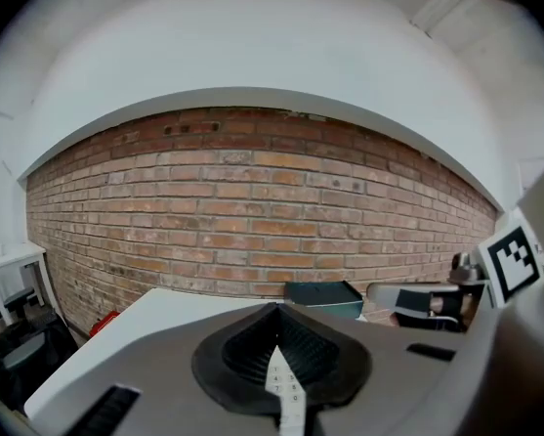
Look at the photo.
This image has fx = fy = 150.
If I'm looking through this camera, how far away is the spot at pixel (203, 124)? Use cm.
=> Approximately 48.1 centimetres.
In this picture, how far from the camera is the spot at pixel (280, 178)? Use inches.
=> The spot at pixel (280, 178) sits about 19.8 inches away.
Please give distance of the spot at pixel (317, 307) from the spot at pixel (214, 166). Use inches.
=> I get 22.4 inches.
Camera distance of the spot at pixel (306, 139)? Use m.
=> The camera is 0.503 metres from the spot at pixel (306, 139).
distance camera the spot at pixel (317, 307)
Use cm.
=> It's about 37.6 centimetres away.
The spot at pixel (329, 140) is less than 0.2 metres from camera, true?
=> No
